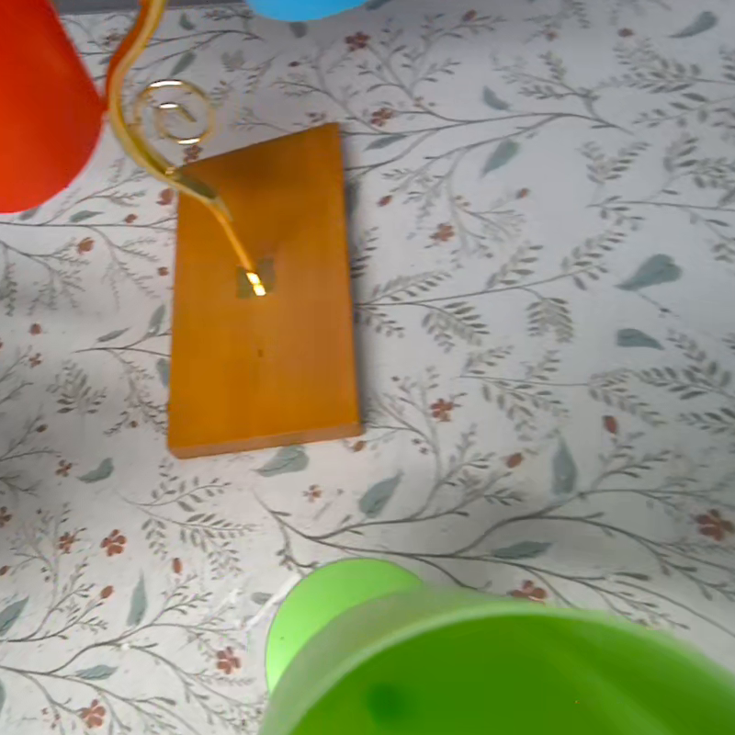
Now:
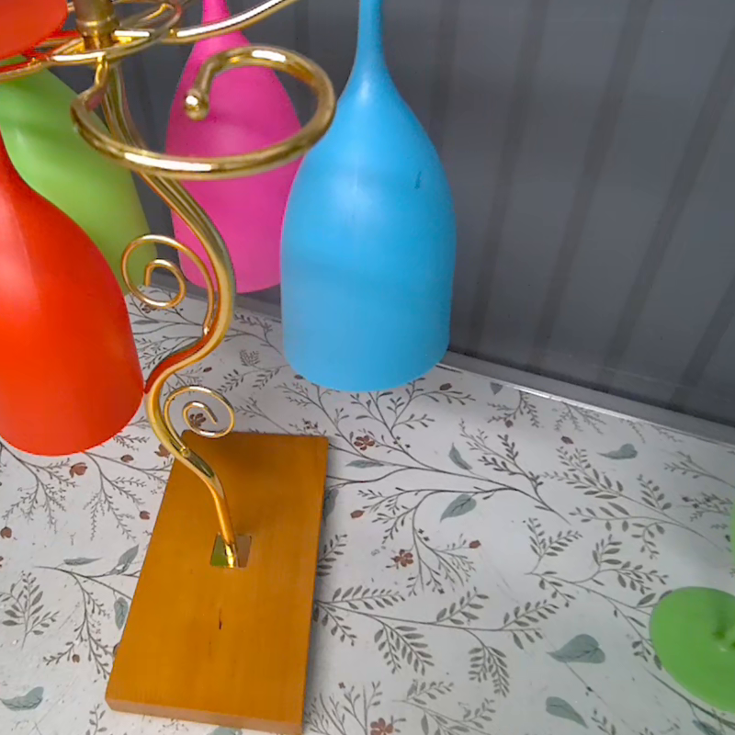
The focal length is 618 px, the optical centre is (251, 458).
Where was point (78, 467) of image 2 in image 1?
[85, 243]
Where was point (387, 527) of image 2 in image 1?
[420, 205]
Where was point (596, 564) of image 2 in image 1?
[668, 172]
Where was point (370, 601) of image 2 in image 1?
[413, 288]
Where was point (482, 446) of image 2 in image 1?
[521, 75]
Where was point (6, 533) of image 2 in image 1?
[36, 329]
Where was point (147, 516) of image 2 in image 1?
[165, 272]
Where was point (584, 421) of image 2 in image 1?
[648, 0]
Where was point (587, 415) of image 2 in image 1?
out of view
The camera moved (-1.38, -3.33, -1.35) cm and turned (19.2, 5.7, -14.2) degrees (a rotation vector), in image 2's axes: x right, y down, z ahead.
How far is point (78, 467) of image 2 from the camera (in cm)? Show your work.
Match in image 1: (85, 243)
Lens distortion: small, but non-square pixels can throw off triangulation
Estimated depth: about 52.9 cm
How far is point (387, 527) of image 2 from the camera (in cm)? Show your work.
Match in image 1: (420, 205)
Lens distortion: small, but non-square pixels can throw off triangulation
Estimated depth: about 45.6 cm
